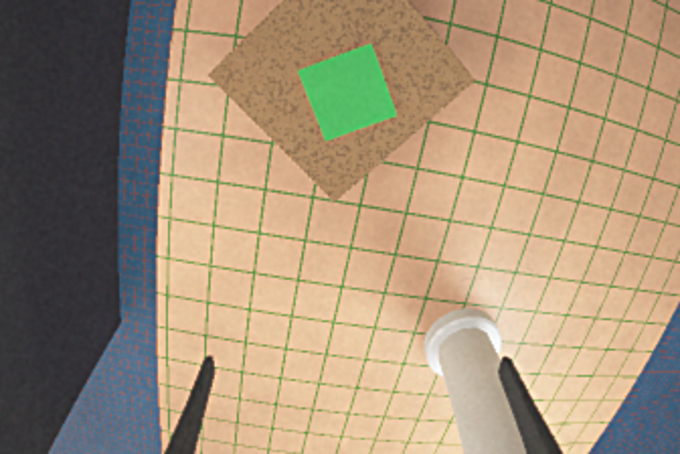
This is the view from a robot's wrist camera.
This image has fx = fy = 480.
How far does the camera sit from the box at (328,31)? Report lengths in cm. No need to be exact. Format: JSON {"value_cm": 34}
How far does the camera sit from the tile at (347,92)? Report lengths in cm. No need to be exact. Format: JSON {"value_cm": 35}
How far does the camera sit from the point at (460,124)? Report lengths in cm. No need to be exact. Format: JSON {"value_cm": 43}
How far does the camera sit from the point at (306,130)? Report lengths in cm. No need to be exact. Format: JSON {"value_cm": 37}
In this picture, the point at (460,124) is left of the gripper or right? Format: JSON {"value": "right"}
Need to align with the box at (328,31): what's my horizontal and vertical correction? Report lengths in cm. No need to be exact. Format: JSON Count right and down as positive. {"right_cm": -1, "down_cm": -7}
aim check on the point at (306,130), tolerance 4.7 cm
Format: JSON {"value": true}
